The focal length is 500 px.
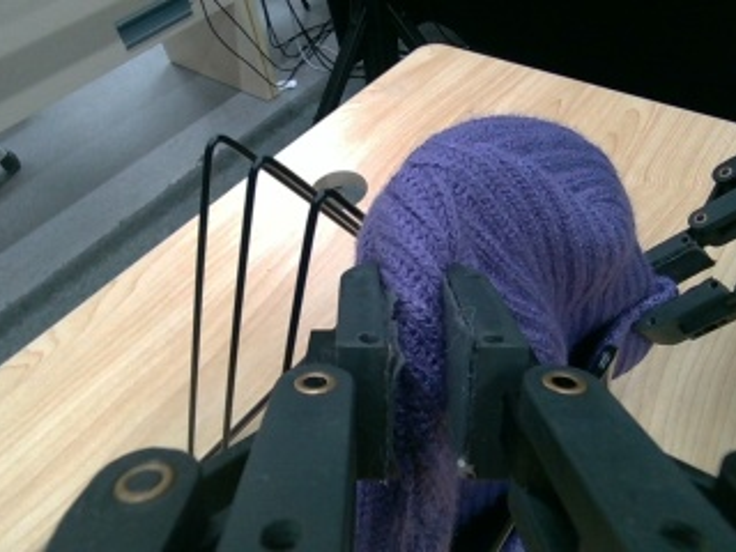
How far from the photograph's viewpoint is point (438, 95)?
0.50 metres

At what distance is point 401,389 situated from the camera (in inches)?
3.65

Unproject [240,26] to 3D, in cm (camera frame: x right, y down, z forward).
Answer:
(-38.0, -74.2, 147.0)

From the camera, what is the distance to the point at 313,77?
5.507ft

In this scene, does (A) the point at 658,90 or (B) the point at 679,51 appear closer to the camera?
(B) the point at 679,51

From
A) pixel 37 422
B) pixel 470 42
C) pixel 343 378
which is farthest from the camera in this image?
pixel 470 42

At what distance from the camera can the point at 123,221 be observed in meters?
1.31

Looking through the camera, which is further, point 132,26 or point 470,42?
point 470,42

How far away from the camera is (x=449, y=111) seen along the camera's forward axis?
1.592 feet

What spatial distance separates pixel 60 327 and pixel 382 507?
35.9cm

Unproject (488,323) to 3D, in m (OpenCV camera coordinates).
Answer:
(0.020, 0.008, 0.083)

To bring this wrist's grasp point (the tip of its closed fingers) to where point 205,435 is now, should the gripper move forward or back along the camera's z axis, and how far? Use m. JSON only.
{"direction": "forward", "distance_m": 0.188}

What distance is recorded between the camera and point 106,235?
1.29 meters

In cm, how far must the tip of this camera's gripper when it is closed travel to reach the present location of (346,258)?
26.8

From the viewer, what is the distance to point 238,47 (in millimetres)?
1530

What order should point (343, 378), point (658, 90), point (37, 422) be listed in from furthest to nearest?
point (658, 90), point (37, 422), point (343, 378)

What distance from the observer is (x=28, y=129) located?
5.428ft

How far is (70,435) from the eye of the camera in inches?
12.28

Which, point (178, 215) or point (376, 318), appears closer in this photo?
point (376, 318)

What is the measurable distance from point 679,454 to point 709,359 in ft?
0.21

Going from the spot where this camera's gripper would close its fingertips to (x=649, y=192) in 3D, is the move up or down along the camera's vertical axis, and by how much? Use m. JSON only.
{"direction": "up", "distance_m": 0.073}

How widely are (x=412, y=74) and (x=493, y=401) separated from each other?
51.2 cm

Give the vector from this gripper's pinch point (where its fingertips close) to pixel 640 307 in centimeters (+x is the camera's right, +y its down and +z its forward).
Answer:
(10.9, 0.6, 10.1)

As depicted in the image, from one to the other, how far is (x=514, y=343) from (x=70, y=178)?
1.68m

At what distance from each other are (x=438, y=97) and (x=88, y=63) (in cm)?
103.5

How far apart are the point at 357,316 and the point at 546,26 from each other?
1.48 m

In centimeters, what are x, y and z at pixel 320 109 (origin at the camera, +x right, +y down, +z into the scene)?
(-13.2, -46.3, 138.5)
